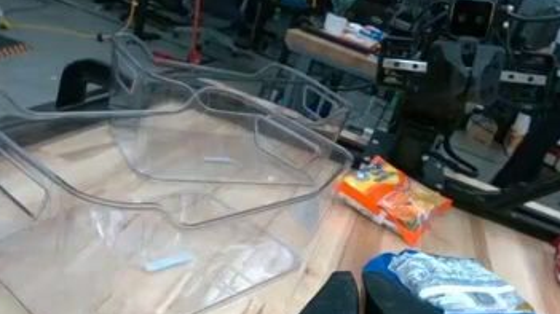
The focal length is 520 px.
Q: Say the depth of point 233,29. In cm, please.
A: ~533.9 centimetres
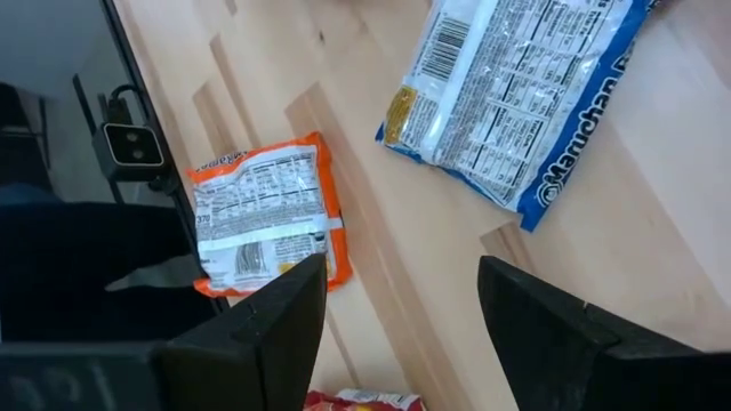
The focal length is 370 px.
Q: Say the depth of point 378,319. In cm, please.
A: ~25.9 centimetres
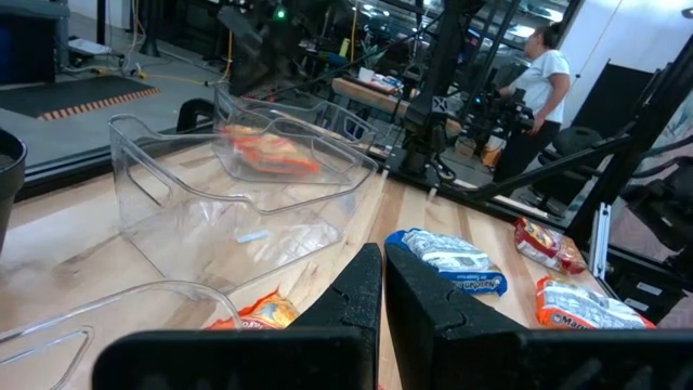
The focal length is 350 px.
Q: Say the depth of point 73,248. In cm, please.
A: ~31.8 centimetres
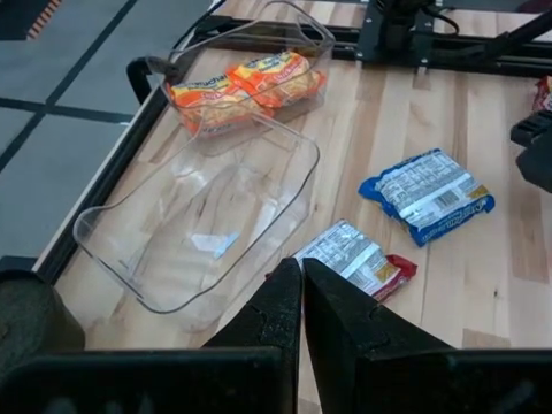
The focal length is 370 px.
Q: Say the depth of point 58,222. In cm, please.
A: ~180.1 centimetres
